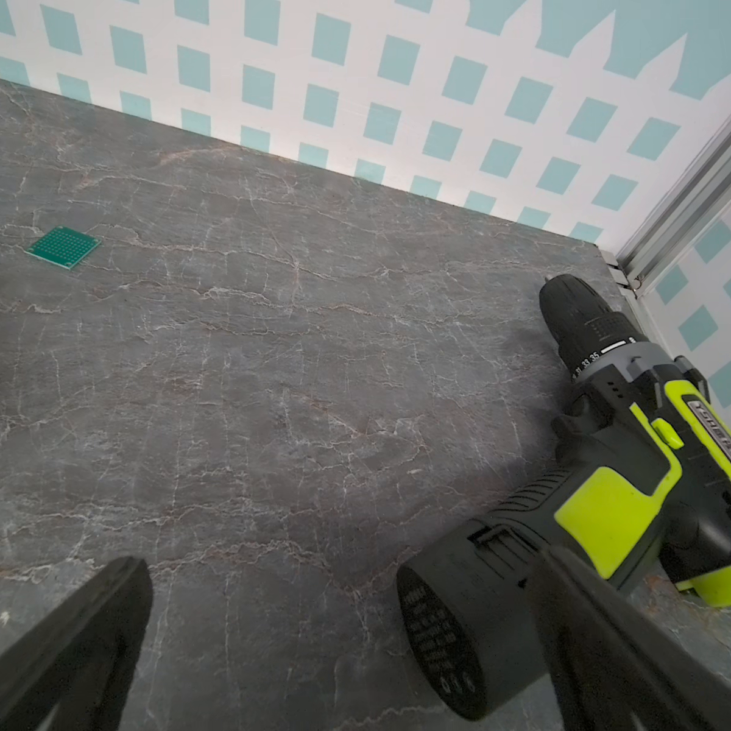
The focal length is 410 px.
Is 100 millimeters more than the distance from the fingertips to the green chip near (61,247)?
no
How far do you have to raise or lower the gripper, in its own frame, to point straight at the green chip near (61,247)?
29 millimeters up
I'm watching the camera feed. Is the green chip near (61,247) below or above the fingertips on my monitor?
above
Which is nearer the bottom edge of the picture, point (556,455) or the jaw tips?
the jaw tips
